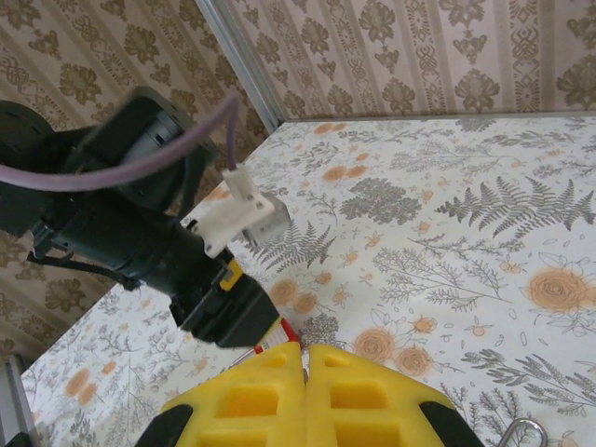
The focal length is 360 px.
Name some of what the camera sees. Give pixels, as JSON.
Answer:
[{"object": "thin purple cable", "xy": [140, 163]}]

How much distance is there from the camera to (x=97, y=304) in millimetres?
641

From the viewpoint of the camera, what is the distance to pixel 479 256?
0.38 m

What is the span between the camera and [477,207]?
42.7cm

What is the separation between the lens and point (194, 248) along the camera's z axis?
11.35 inches

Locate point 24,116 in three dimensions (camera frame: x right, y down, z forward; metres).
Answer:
(-0.183, -0.071, 0.239)

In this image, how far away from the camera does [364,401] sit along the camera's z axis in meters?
0.07

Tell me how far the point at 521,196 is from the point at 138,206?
399 millimetres

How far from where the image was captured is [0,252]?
0.61 metres

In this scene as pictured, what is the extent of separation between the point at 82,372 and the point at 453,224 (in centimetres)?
55.1

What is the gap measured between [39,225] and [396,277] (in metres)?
0.33

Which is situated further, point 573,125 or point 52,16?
point 52,16

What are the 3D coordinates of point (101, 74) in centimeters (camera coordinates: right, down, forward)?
(-36.7, -27.5, 66.4)

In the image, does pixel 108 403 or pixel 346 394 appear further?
pixel 108 403

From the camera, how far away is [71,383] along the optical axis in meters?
0.52

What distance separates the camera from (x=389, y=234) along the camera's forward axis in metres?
0.46

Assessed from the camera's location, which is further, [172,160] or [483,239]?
[483,239]

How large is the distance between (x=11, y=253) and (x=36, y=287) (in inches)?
2.93
